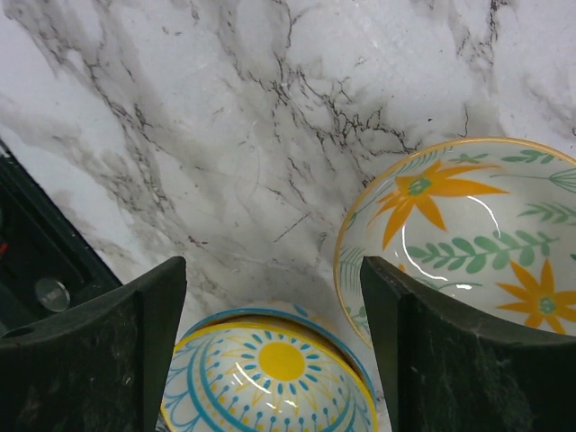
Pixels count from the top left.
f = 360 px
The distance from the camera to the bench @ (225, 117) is 21.3 cm.
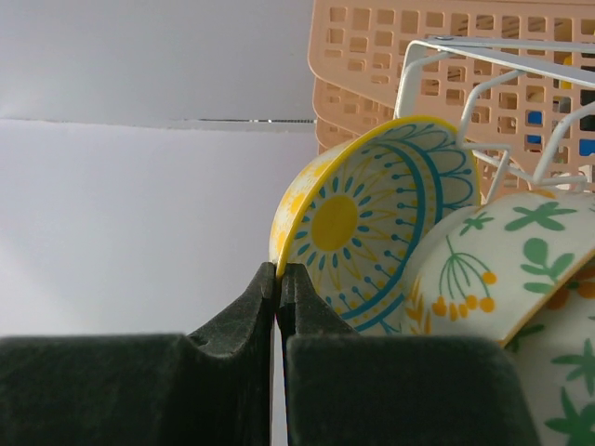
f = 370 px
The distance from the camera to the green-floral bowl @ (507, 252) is 10.8 cm.
